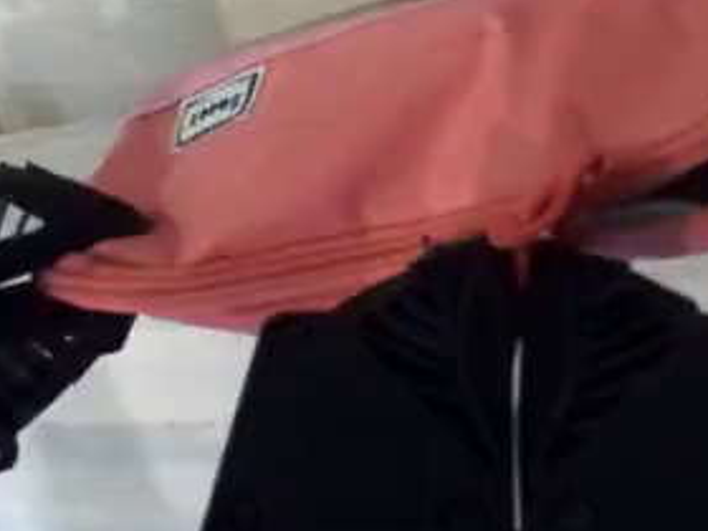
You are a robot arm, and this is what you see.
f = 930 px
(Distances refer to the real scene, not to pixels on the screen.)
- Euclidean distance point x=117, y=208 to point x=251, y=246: 46 mm
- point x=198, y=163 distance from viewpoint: 280 mm
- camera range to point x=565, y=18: 228 mm
